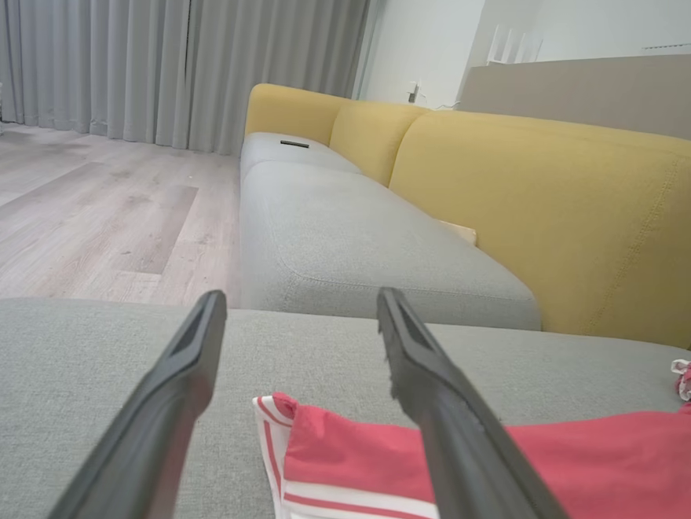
Estimate how far from the lens pixel (162, 59) is.
10.3 feet
farther from camera: pixel (120, 144) or pixel (670, 16)?
Pixel (120, 144)
Is pixel (249, 51) more than 16 feet from where the picture was taken? Write 1 for yes and 0 for no.
0
how far between pixel (120, 144) and pixel (670, 16)
11.4 feet
